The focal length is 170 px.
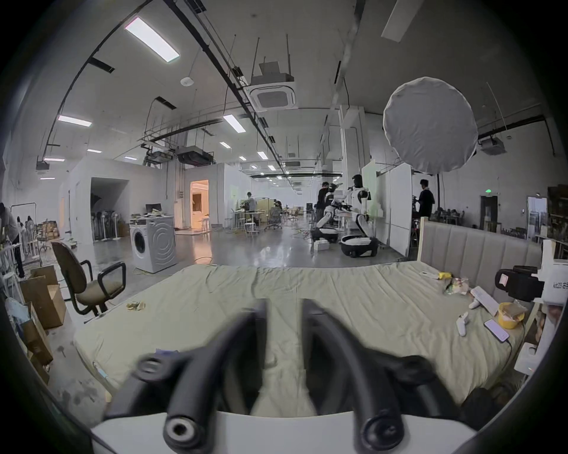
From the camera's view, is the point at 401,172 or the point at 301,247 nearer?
the point at 401,172

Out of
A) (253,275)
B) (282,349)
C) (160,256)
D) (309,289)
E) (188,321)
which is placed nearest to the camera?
(282,349)

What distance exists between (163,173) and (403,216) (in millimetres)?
8934

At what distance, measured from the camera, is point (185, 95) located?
4.048 meters

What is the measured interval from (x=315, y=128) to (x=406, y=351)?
27.928ft

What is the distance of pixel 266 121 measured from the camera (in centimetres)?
665.9

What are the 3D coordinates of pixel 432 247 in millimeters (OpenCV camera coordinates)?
(1152, 156, 970)

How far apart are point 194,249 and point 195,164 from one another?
474.0cm

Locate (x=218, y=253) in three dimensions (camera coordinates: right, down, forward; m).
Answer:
(-1.486, 0.573, 3.579)

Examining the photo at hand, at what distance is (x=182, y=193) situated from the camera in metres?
6.930

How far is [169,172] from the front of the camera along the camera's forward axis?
626.5 centimetres

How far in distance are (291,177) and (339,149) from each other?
257.6 centimetres

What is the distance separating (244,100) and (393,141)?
164.78 inches

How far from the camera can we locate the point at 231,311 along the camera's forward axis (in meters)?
0.658

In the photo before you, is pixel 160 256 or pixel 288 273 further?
pixel 160 256

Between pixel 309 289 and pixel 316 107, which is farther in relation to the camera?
pixel 316 107

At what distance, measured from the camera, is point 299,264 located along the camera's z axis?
2.789m

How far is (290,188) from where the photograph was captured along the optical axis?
770.8cm

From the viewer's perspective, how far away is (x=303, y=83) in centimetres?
423.5

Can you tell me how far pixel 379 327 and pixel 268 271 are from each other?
82.0 cm

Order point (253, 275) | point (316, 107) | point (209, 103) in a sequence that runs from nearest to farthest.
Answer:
point (253, 275) → point (209, 103) → point (316, 107)

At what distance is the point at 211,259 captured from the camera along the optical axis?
3.114 meters

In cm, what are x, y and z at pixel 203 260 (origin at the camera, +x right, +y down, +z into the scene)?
(-156.0, 63.6, 298.8)
